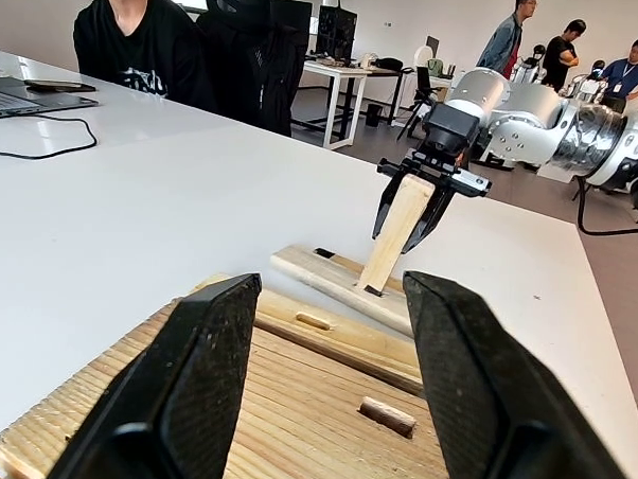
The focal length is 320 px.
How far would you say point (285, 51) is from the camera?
1061 millimetres

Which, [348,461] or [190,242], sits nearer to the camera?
[348,461]

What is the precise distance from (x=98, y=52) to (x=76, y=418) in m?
1.121

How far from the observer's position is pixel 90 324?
247mm

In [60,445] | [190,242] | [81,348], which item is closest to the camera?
[60,445]

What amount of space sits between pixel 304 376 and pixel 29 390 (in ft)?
0.572

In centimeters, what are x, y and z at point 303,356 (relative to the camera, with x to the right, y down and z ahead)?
(-1.1, 8.5, 22.8)

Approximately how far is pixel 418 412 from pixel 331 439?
0.062m

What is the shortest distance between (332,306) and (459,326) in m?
0.249

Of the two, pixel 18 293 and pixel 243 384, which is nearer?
pixel 243 384

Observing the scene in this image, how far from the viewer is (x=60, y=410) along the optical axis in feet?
0.547

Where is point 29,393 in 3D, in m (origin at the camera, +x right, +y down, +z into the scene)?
(-0.182, 0.097, 0.194)

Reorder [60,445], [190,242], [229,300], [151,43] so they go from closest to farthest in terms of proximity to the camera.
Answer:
[229,300], [60,445], [190,242], [151,43]

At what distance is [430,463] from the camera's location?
0.575 ft

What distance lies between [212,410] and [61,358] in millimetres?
226

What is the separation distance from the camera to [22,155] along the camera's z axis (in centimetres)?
47.6

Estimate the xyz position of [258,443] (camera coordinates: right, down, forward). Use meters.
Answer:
(-0.034, 0.114, 0.172)

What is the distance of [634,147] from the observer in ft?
0.928

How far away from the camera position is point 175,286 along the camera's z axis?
0.298 metres

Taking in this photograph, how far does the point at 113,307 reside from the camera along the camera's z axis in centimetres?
26.6

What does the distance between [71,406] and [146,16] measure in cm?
105.9

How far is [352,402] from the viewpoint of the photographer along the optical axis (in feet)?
0.661

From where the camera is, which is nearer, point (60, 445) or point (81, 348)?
point (60, 445)
